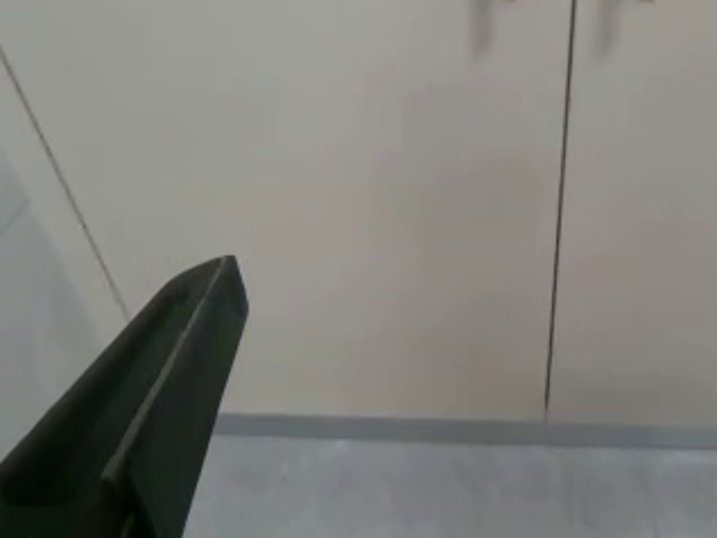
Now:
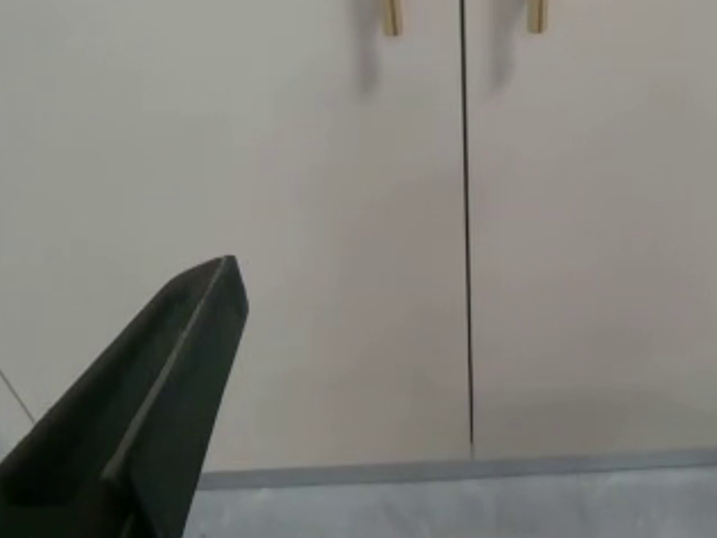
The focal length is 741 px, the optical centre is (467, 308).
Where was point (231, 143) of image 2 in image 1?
[352, 96]
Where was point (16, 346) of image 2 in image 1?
[139, 280]
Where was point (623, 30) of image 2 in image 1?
out of view
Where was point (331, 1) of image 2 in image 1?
out of view
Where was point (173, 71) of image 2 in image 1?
[307, 26]
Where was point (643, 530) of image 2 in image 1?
[706, 507]
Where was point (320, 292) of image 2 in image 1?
[417, 245]
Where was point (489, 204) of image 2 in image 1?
[585, 168]
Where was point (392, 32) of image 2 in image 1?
out of view
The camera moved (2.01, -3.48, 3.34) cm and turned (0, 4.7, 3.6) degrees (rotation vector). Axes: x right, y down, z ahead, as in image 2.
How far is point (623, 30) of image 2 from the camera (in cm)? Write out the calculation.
In image 1: out of view, so can't triangulate
Estimated depth ≈ 43.3 cm
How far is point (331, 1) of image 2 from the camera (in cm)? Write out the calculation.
In image 1: out of view, so can't triangulate
Estimated depth ≈ 40.8 cm
